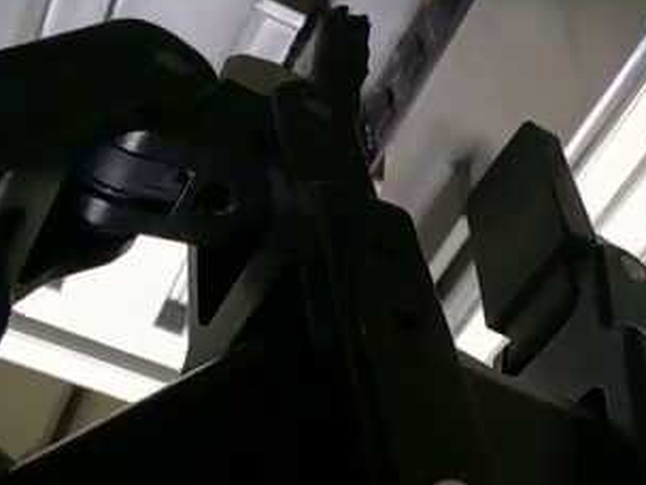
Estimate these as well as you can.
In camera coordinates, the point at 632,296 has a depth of 11.1 cm.
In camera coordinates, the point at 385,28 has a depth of 20.0 cm.
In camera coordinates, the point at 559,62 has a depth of 20.2 cm.
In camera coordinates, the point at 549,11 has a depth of 19.4 cm.
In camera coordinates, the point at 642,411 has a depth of 8.6 cm.
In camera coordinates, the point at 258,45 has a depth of 19.7 cm.
